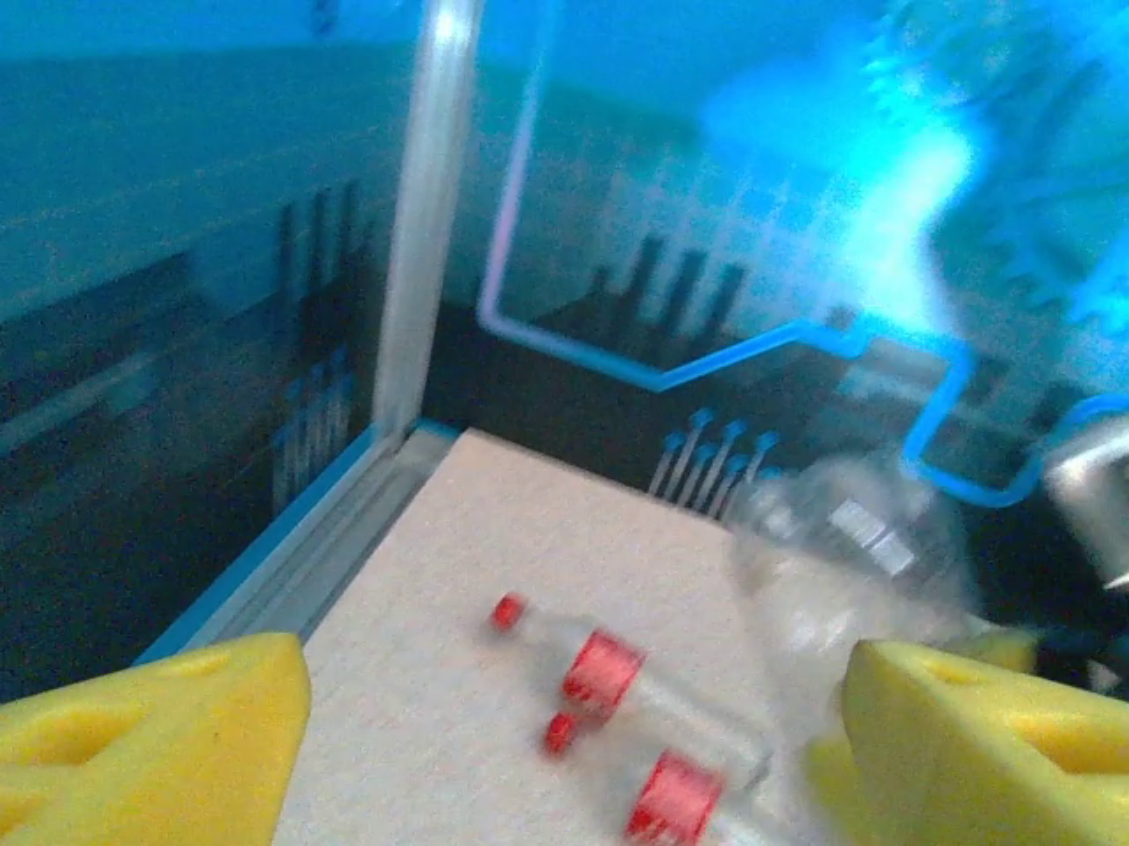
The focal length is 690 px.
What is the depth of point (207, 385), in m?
0.477
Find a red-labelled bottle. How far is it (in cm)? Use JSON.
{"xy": [609, 679], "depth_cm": 52.6}
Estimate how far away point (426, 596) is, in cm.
61.5
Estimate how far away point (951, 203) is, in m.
0.591
